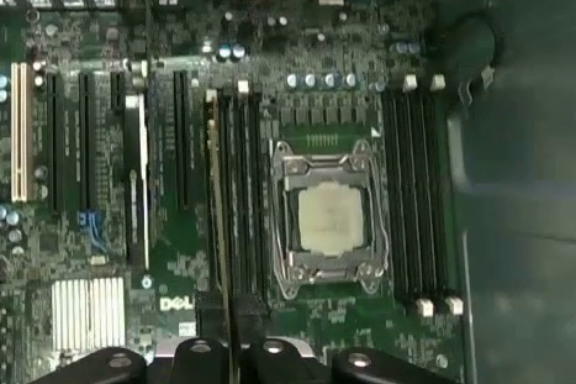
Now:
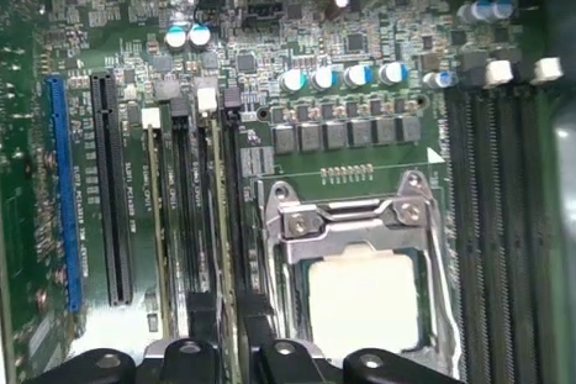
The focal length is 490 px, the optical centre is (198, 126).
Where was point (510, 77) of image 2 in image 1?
[416, 84]
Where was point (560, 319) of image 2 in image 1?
[449, 235]
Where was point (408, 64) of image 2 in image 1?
[360, 77]
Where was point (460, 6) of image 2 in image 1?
[390, 45]
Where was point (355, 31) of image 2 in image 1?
[329, 55]
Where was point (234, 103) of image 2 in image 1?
[259, 90]
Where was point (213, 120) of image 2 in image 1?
[246, 100]
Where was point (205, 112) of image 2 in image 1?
[241, 95]
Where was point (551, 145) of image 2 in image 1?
[445, 130]
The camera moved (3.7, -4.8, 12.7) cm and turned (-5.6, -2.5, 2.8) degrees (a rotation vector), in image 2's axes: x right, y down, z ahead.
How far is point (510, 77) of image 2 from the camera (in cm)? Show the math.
Same point in image 1: (416, 84)
Lens distortion: small
With the camera's turn undone = (416, 84) rotated by (5.6, 2.5, -2.8) degrees = (442, 22)
Parallax in x = 442 - 510 = -68 px
Pixels from centre = 442 - 198 = 244 px
Depth = (focal length × move right - pixels from centre × move ahead) / parallax = (490 × 3.7 - 244 × 12.7) / (-68) = (1813 - 3098.8) / (-68) = -1285.8 / (-68) = 18.9 cm
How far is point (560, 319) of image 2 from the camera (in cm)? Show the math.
Same point in image 1: (449, 235)
Lens distortion: too large to triangulate
Depth ≈ 20.4 cm
